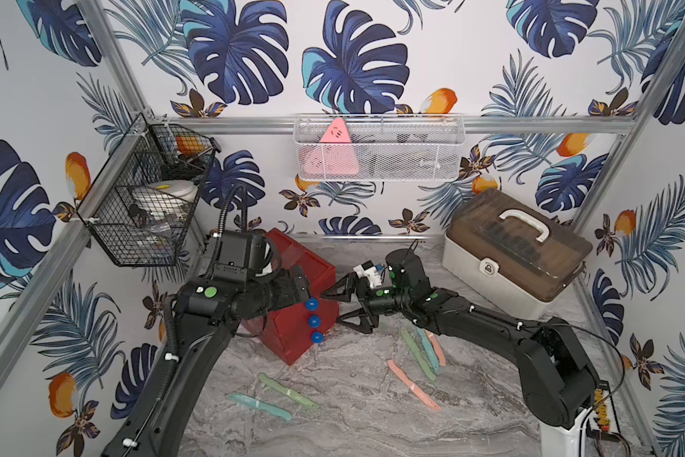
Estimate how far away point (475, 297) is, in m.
1.10
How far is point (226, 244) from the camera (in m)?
0.55
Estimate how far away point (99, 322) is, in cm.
80.7
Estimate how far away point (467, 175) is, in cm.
109.6
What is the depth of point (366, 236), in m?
1.28
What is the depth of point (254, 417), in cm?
88.5
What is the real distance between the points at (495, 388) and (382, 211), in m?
0.60
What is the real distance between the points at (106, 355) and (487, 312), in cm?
79.0
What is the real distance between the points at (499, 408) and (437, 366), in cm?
17.0
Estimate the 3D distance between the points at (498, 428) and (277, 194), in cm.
87.1
